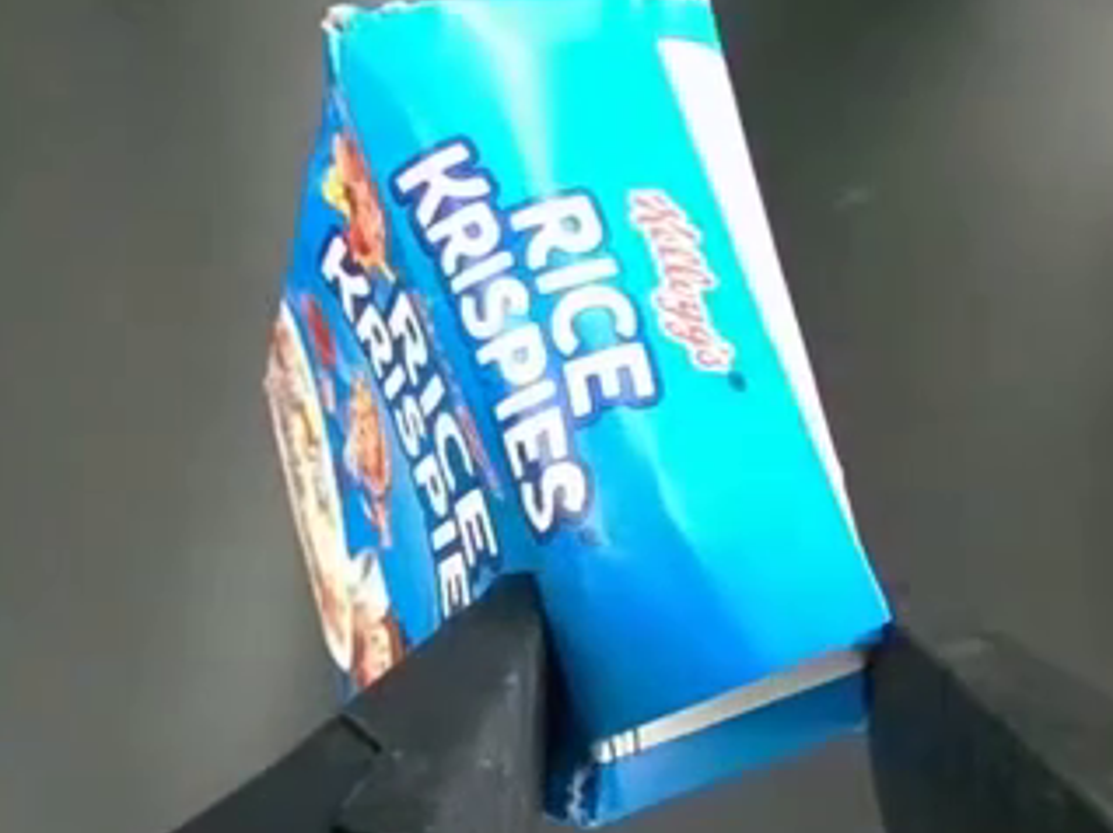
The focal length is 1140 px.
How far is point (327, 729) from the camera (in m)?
0.074
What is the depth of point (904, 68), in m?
0.350
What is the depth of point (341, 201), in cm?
11.2
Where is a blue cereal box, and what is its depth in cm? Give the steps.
Location: (547, 418)
Endpoints: (425, 6), (656, 799)
Size in pixels = √((656 − 425)² + (799 − 6)²) = 826 px
Real size ≈ 7.2 cm
Distance = focal length × real size ÷ size in pixels = 1140 × 7.2 ÷ 826 = 9.9 cm
